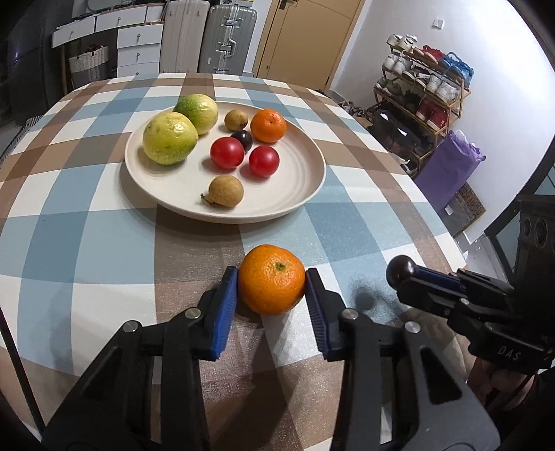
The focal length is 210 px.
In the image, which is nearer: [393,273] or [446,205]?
[393,273]

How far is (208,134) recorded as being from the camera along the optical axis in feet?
0.747

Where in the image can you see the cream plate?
[295,195]

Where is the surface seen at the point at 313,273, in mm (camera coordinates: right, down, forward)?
(23, 31, 114)

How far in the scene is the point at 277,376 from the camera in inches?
3.97

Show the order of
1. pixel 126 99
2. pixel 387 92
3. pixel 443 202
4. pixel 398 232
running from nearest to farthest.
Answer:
pixel 398 232 < pixel 126 99 < pixel 443 202 < pixel 387 92

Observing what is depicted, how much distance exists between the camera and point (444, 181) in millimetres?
965

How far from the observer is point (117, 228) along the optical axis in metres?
0.131

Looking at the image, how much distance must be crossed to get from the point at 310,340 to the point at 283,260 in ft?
0.200

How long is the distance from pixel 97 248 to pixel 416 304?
8.93 inches

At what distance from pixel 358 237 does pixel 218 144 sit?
156mm

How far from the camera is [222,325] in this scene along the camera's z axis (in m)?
0.079

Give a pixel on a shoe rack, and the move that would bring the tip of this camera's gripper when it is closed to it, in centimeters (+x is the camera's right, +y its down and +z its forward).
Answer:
(423, 86), offset (96.9, -86.9, 77.5)

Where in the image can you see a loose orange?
(271, 278)

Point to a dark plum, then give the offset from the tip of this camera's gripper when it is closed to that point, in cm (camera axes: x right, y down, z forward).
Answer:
[242, 138], offset (-2.8, -11.3, 7.2)

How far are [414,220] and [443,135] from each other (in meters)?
1.329

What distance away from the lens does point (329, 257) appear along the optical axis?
0.554 ft

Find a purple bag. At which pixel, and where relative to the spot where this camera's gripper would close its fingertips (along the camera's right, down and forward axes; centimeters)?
[446, 166], offset (104.4, -33.8, 79.2)

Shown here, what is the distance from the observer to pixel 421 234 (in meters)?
0.230

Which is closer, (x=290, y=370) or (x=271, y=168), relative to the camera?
(x=290, y=370)

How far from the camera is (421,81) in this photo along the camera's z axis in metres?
0.907

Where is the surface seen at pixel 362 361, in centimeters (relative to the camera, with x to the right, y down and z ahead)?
(2.9, 4.7, 5.3)
